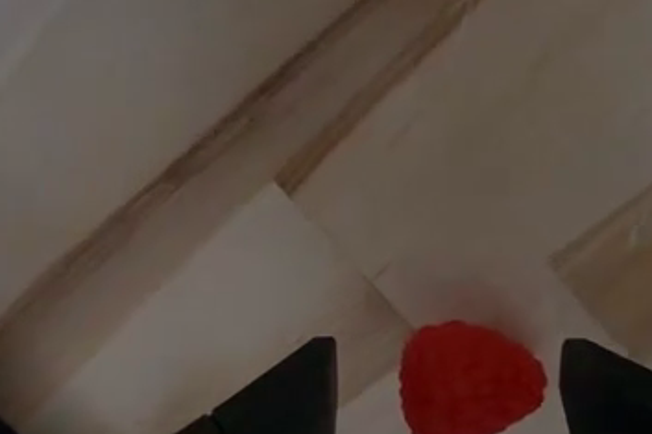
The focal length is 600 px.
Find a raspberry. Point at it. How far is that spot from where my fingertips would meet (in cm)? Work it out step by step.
Where the fingertips would meet: pixel (450, 372), depth ≈ 11.0 cm
Raspberry: pixel (473, 383), depth ≈ 10.5 cm
Forward = object depth − fingertip depth = 10.5 − 11.0 = -0.5 cm
Right of the fingertips ≈ 0.4 cm
Down from the fingertips ≈ 0.1 cm
Total distance = √(forward² + right² + down²) = √((-0.5)² + 0.4² + 0.1²) = 0.6 cm
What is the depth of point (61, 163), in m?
0.123
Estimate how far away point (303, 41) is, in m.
0.107
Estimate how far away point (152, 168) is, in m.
0.120
